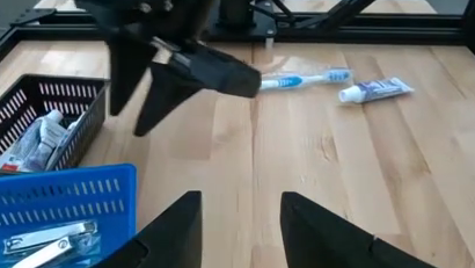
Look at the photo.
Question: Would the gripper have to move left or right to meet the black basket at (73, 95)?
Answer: Hmm, left.

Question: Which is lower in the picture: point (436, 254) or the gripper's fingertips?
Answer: In the picture, point (436, 254) appears lower than the gripper's fingertips.

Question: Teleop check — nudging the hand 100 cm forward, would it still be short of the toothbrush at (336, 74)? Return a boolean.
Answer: false

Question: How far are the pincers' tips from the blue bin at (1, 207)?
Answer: Approximately 29 cm.

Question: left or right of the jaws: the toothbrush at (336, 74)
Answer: That's right.

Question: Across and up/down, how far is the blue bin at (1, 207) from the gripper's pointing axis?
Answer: Move the gripper 19 cm left and 11 cm down.

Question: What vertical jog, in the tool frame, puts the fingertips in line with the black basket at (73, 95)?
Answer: Move 4 cm down.

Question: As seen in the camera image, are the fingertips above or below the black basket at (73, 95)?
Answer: The fingertips appear below the black basket at (73, 95) in the camera image.

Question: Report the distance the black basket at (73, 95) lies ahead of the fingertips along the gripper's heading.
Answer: 34 cm forward.

